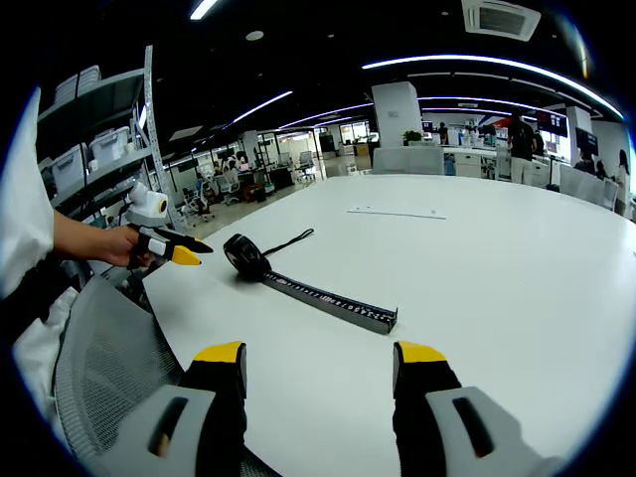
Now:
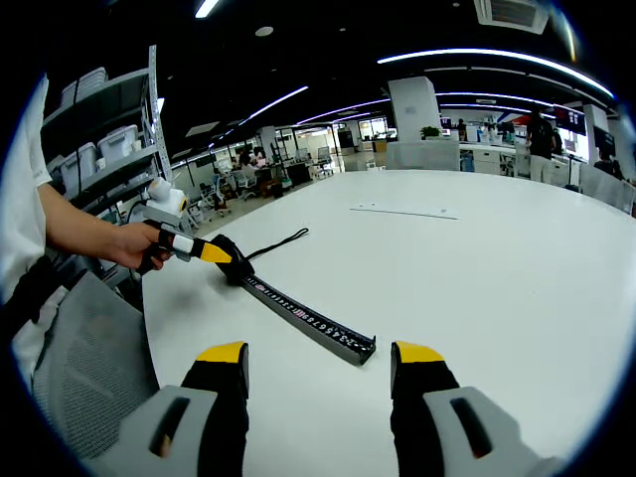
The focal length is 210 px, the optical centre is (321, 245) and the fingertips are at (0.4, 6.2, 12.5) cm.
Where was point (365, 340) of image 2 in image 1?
[389, 313]
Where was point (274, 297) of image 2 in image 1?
[298, 288]
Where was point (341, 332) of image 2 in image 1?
[367, 309]
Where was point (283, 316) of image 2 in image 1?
[310, 303]
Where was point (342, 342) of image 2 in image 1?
[370, 317]
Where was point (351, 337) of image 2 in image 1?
[376, 312]
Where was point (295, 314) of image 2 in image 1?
[323, 300]
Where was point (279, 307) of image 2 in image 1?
[305, 296]
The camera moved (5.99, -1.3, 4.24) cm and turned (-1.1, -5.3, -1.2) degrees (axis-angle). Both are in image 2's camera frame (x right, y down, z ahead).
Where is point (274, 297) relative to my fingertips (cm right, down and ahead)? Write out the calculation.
Match in image 1: (298, 288)
Lens distortion: small
Corrected for the turn = (298, 288) rotated by (1.1, 5.3, 1.2) degrees = (317, 283)
Parallax in x = 317 − 274 = 43 px
Pixels from centre = 317 − 321 = -4 px
Depth = (focal length × move right − pixels from centre × move ahead) ÷ parallax = (210 × 5.99 − (-4) × 4.24) ÷ 43 = (1257.9 − (-16.96)) ÷ 43 = 1274.86 ÷ 43 = 29.6 cm
Right of the camera ≈ -7.0 cm
Down from the camera ≈ 7.6 cm
From the fingertips = (right, down, depth) − fingertips = (-7.0, 7.6, 29.6) − (0.4, 6.2, 12.5) = (-7.4, 1.4, 17.1) cm
Between the fingers? no
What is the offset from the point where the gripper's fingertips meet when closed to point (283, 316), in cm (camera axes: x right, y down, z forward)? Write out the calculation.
Match in image 1: (310, 303)
Lens distortion: small
Corrected for the turn = (310, 303) rotated by (1.1, 5.3, 1.2) degrees = (328, 299)
Parallax in x = 328 − 283 = 45 px
Pixels from centre = 328 − 321 = 7 px
Depth = (focal length × move right − pixels from centre × move ahead) ÷ parallax = (210 × 5.99 − 7 × 4.24) ÷ 45 = (1257.9 − 29.68) ÷ 45 = 1228.22 ÷ 45 = 27.3 cm
Right of the camera ≈ -5.2 cm
Down from the camera ≈ 9.8 cm
From the fingertips = (right, down, depth) − fingertips = (-5.2, 9.8, 27.3) − (0.4, 6.2, 12.5) = (-5.6, 3.6, 14.8) cm
Between the fingers? no
